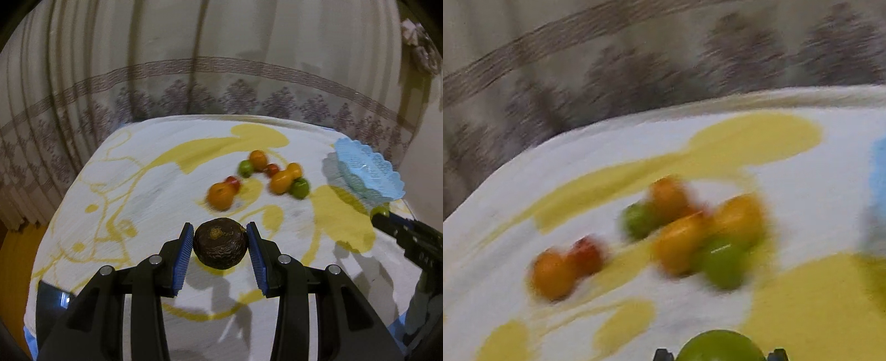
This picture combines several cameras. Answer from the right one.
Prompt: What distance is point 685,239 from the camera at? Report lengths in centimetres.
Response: That's 26.6 cm.

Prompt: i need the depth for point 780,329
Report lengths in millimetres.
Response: That's 209 mm.

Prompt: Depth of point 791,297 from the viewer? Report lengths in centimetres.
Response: Close to 22.7 cm.

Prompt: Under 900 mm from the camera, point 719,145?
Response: Yes.

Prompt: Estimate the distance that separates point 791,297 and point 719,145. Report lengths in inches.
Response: The distance is about 9.2 in.

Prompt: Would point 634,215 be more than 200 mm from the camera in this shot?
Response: Yes.

